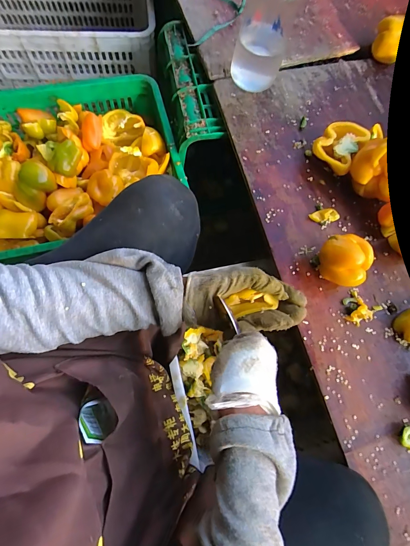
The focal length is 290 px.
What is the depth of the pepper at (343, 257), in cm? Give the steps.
Edge pixels: (318, 258), (374, 258)
Real size ≈ 9.1 cm
Apparent size = 374 - 318 = 56 px
Depth = focal length × real size / apparent size = 290 × 9.1 / 56 = 47.1 cm
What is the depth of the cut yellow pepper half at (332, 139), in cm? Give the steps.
Edge pixels: (362, 126), (332, 171)
Real size ≈ 9.9 cm
Apparent size = √((362 - 332)² + (171 - 126)²) = 54 px
Depth = focal length × real size / apparent size = 290 × 9.9 / 54 = 53.2 cm
